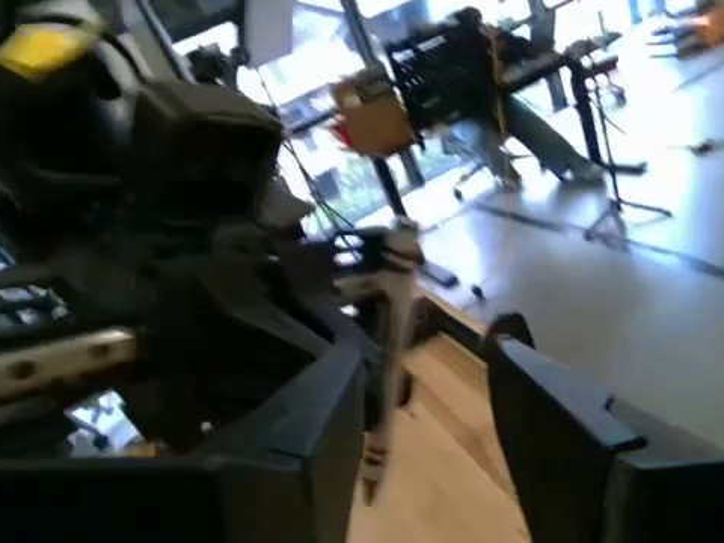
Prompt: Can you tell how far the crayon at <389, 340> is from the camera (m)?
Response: 0.14

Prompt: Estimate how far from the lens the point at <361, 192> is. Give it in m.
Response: 3.72

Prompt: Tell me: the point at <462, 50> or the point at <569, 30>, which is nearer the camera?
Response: point at <462, 50>

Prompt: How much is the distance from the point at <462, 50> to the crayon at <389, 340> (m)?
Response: 2.33

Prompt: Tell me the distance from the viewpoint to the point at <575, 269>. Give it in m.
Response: 2.26

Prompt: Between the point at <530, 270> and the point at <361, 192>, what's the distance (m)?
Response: 1.67

